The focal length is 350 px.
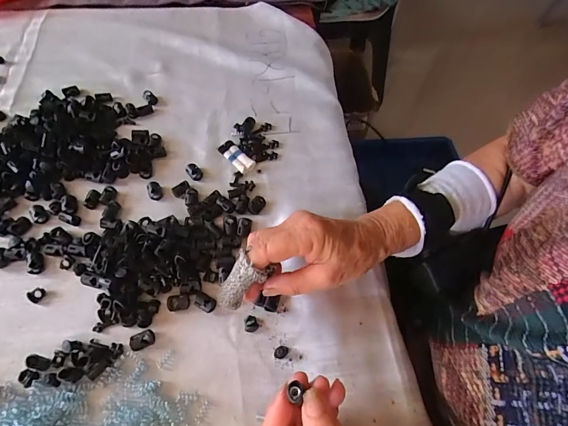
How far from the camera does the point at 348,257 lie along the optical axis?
0.902 feet

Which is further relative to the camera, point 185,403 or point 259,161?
point 259,161

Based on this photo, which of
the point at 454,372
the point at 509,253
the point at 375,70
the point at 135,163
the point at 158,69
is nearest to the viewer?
the point at 509,253

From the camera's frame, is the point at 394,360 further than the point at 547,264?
Yes

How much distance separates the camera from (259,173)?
1.301ft

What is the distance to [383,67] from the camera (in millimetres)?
848

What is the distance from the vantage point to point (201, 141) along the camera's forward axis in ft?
1.37

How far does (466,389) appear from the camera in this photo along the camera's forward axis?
288 millimetres

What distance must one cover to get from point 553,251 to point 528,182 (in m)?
0.10

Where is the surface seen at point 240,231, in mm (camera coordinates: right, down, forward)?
(-45, 19, 355)

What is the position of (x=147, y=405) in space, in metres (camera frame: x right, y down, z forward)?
(-0.109, 0.153, 0.275)

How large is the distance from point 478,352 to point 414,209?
0.430 ft

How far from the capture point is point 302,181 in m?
0.39

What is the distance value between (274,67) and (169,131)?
0.17 meters

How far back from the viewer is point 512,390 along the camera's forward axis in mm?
257

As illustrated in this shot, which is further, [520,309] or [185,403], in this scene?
[185,403]

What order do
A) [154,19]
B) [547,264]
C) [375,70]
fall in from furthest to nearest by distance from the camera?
[375,70] → [154,19] → [547,264]

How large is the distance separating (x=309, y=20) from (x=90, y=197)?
0.39 m

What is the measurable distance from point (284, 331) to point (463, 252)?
190 mm

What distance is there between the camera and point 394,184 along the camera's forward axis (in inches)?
27.48

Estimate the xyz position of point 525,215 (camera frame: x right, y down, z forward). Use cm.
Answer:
(20.3, 0.2, 29.1)

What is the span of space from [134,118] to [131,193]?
0.11 meters

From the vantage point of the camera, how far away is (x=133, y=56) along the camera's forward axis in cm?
48.2
